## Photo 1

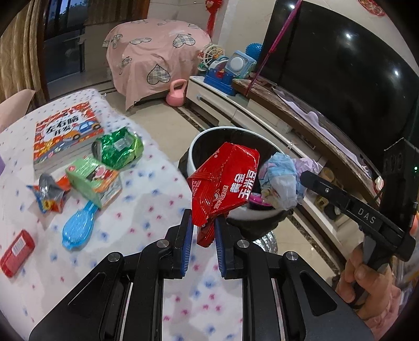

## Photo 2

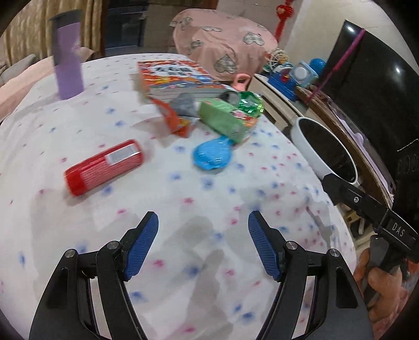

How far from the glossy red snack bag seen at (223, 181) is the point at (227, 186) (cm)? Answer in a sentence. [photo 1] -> The distance from the point at (227, 186) to the glossy red snack bag seen at (223, 181) is 0.6 cm.
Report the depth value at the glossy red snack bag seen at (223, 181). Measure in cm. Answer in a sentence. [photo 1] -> Relative to the camera, the glossy red snack bag seen at (223, 181) sits at a depth of 11.2 cm.
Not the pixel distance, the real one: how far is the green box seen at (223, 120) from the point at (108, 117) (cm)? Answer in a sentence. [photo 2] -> In the real scene, the green box seen at (223, 120) and the point at (108, 117) are separated by 17.6 cm, point to point.
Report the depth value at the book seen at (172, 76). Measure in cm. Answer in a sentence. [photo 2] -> The estimated depth of the book seen at (172, 76) from the camera is 28.1 cm.
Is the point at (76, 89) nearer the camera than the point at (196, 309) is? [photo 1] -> no
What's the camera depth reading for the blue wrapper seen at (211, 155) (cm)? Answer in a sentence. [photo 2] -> The blue wrapper seen at (211, 155) appears at a camera distance of 19.2 cm.
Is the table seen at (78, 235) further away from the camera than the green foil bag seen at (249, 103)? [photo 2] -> no
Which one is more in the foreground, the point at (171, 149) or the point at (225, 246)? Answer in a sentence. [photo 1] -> Comparing the point at (171, 149) and the point at (225, 246), the smaller distance from the camera belongs to the point at (225, 246).
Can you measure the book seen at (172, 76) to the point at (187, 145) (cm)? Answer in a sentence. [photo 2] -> The point at (187, 145) lies at a distance from the book seen at (172, 76) of about 17.6 cm.
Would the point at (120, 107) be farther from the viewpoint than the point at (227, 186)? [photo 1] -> yes
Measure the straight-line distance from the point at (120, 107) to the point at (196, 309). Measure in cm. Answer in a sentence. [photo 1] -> The point at (120, 107) and the point at (196, 309) are 155.3 cm apart.
